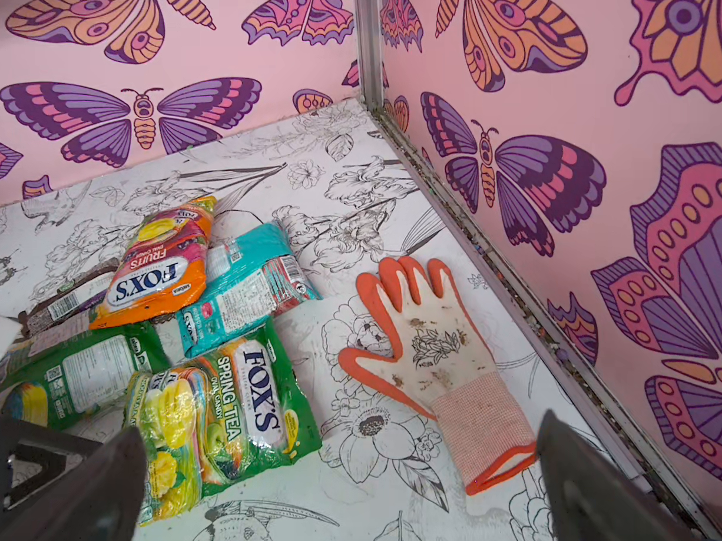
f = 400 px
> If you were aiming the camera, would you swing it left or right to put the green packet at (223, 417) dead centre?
left
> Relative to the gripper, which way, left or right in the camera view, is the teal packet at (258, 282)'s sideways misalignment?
left
